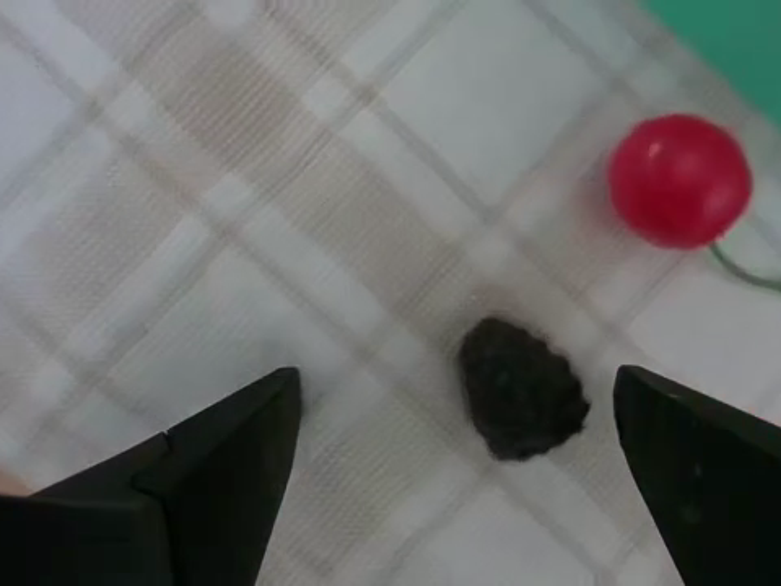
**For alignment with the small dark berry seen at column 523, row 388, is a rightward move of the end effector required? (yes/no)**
yes

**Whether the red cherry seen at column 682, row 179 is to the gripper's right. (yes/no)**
yes

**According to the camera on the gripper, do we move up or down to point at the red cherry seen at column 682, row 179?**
up

